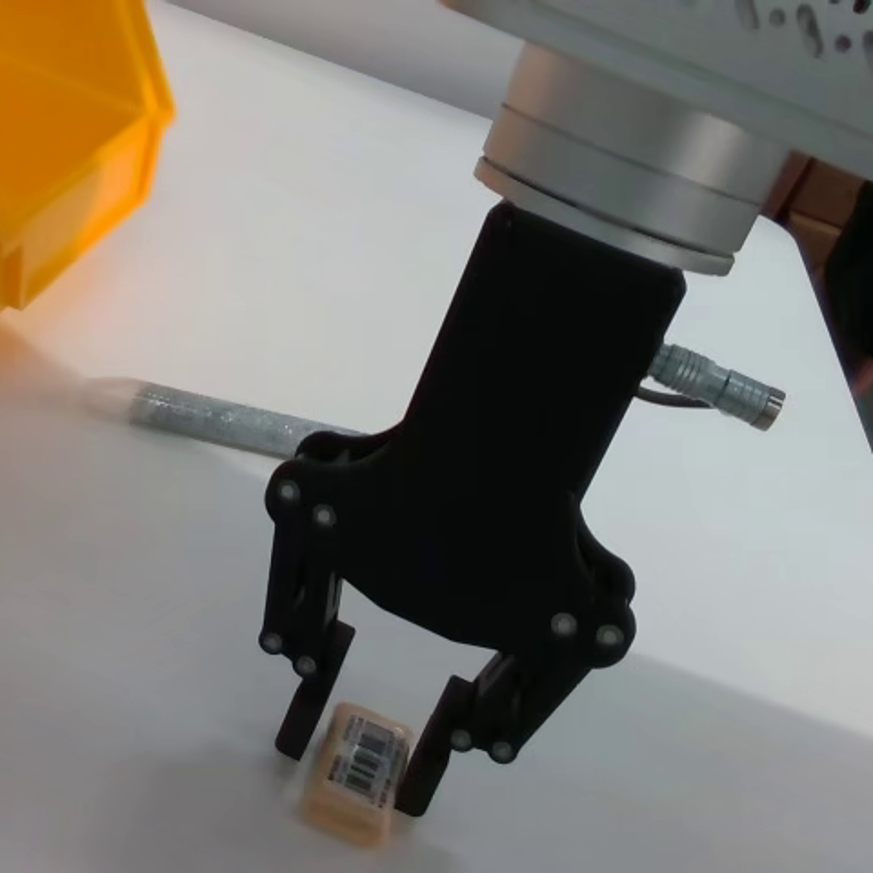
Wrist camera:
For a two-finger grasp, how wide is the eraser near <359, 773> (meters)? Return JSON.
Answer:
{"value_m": 0.022}
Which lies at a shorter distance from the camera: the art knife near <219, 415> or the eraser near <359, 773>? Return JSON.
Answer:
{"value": "eraser"}
